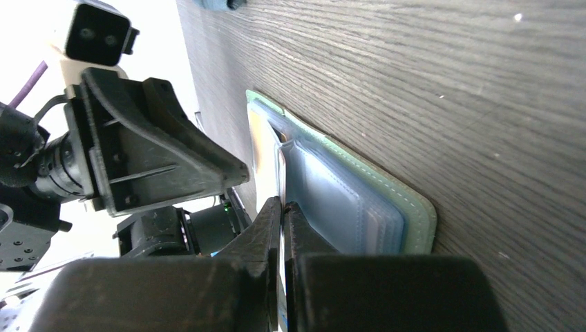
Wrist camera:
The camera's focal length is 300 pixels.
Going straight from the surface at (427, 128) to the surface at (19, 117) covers 0.285 m.
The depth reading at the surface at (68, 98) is 0.201 m.
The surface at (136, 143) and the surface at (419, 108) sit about 0.182 m from each other.
